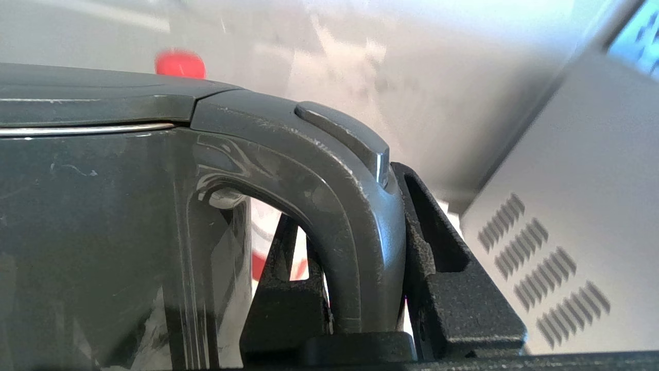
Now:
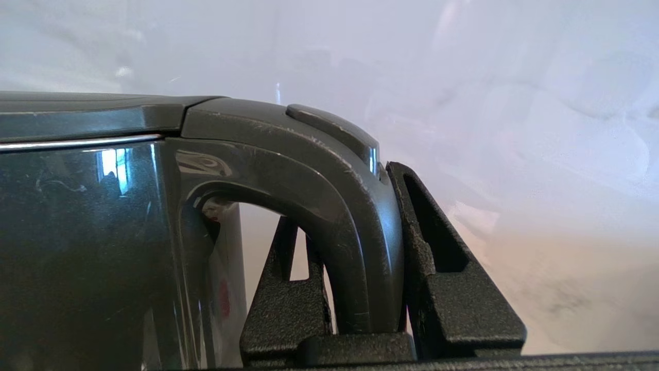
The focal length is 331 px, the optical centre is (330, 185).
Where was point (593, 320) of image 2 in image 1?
[413, 98]
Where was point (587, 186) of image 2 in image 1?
out of view
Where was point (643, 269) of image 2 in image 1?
[455, 42]
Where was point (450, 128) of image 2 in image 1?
out of view
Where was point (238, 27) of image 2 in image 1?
out of view
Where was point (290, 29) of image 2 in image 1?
out of view
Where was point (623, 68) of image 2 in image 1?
out of view
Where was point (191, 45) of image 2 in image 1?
out of view
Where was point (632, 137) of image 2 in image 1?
out of view
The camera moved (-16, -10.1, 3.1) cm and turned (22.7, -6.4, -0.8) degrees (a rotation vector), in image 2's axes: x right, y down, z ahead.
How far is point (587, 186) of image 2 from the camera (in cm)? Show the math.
Match in image 1: out of view, so can't triangulate
Depth: about 31.9 cm
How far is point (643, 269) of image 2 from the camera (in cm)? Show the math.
Match in image 1: (455, 42)
Lens distortion: too large to triangulate
Depth: about 35.9 cm
